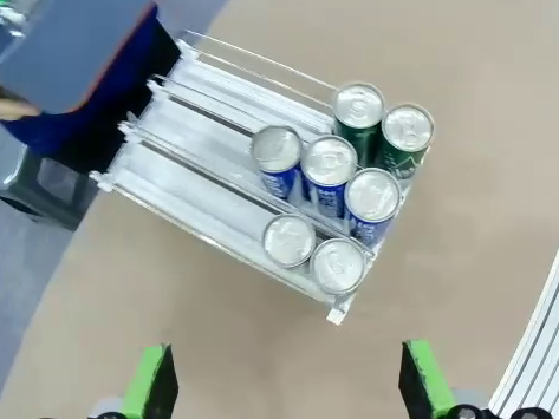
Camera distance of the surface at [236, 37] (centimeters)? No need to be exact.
61 centimeters

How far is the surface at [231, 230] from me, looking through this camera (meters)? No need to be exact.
0.53 meters

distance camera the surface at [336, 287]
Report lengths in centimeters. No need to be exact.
38 centimeters

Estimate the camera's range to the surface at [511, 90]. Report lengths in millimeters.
534 millimeters

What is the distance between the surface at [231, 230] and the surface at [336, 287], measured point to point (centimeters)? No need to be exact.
19 centimeters

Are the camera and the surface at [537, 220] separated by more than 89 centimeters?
No

